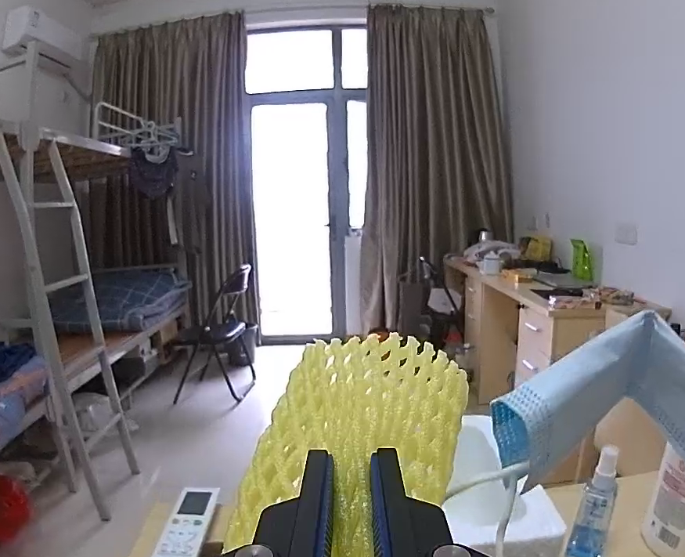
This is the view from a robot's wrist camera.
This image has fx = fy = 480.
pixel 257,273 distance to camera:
3741 millimetres
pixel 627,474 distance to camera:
995 millimetres
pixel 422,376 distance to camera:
148 millimetres
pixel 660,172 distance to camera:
1629 millimetres
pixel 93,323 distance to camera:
1755 millimetres
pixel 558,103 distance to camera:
2546 millimetres
